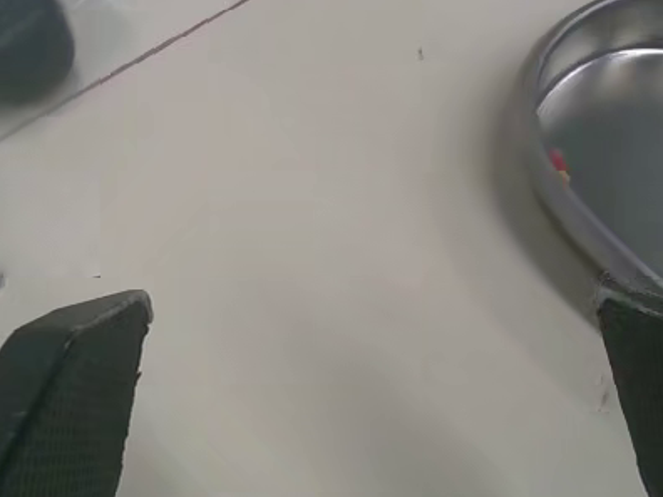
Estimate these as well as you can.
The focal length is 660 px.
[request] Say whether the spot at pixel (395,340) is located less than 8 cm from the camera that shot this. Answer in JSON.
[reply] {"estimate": false}
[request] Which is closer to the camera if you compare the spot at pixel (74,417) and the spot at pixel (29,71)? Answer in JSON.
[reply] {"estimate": "spot at pixel (74,417)"}
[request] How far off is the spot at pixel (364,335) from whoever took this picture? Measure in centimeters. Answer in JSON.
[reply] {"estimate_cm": 17.7}
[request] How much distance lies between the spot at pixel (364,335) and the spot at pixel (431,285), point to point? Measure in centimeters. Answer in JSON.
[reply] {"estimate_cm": 2.4}
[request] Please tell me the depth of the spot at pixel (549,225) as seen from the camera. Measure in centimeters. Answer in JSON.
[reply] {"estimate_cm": 19.2}
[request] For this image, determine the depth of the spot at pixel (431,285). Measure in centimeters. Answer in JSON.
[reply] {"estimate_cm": 18.4}
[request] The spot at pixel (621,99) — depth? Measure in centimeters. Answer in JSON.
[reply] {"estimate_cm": 22.1}
